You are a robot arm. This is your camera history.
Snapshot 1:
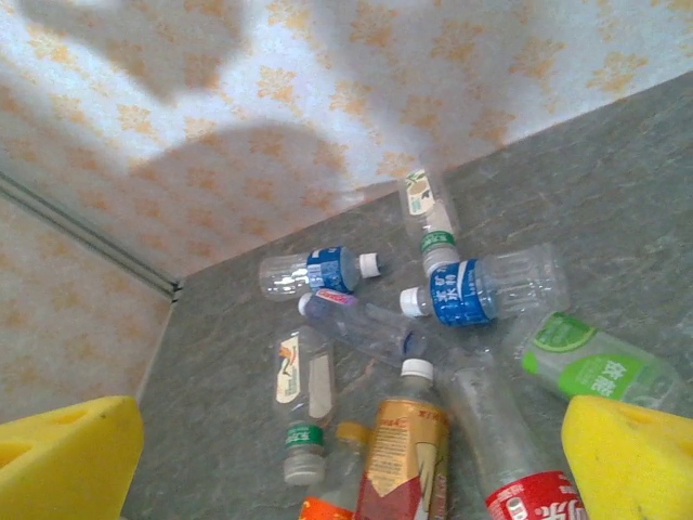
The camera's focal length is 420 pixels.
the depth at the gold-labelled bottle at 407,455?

around 34.0 cm

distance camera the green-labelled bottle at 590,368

around 30.5 cm

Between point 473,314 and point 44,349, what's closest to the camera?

point 473,314

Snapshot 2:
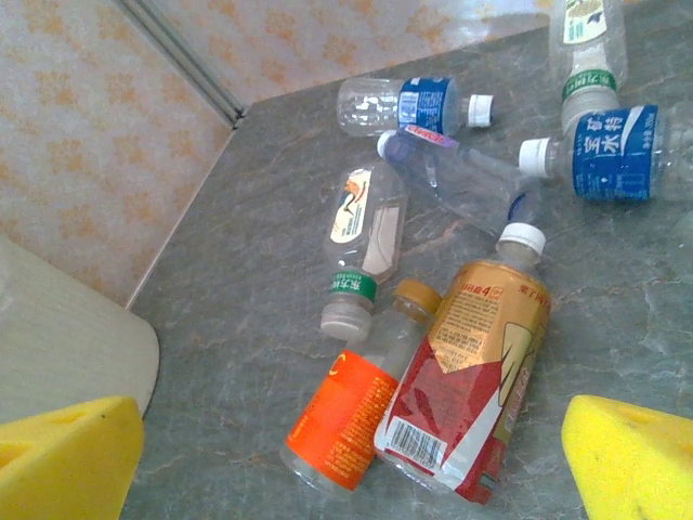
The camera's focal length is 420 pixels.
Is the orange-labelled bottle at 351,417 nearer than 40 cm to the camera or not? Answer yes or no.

yes

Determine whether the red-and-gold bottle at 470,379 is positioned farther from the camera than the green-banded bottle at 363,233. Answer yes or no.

no

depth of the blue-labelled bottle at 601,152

around 28.2 cm

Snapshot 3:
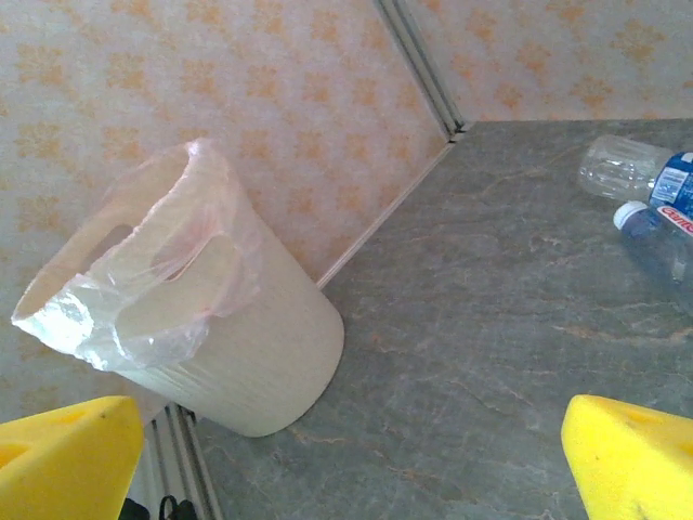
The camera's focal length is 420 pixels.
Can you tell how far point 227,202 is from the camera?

around 40.6 cm

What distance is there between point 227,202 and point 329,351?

around 24.0 cm

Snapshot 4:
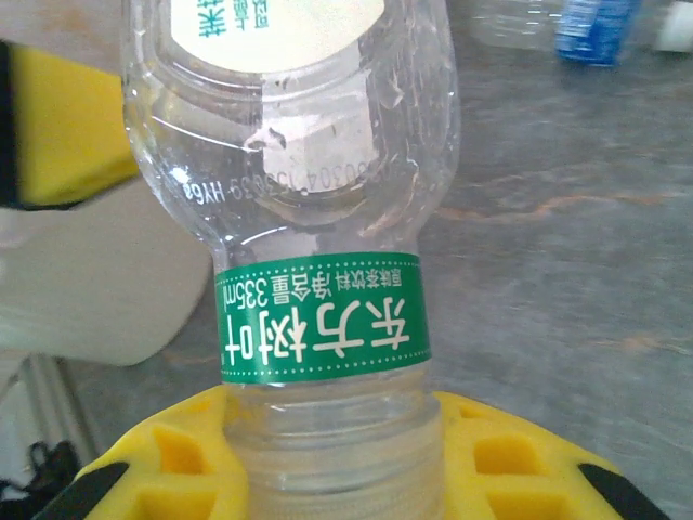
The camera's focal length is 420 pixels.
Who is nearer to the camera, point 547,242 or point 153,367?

point 547,242

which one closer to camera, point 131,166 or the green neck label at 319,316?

the green neck label at 319,316

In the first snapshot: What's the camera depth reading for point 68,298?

around 74.3 cm

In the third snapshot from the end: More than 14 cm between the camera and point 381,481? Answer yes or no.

yes

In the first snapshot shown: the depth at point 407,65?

around 50.0 cm

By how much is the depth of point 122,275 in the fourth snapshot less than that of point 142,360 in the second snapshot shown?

6.4 cm

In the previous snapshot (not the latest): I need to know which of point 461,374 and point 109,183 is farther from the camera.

point 109,183

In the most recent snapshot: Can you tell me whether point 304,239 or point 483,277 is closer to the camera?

point 304,239

